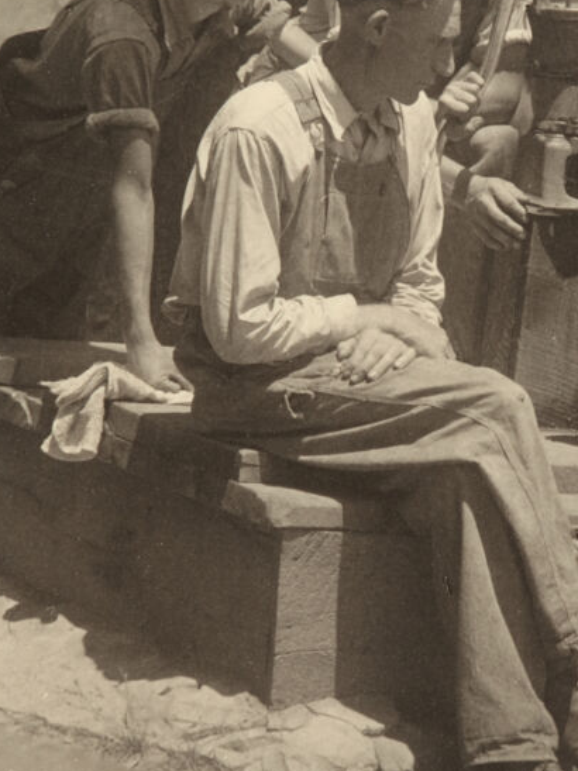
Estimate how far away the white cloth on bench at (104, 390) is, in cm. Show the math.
Edge pixels: (40, 450), (191, 391)
Physical span ≈ 38.0 cm
Span in the image = √((191 - 40)² + (450 - 391)²) = 162 px
Focal length ≈ 2060 px
Depth = focal length · physical span / span in the image = 2060 · 38.0 / 162 = 483.2 cm
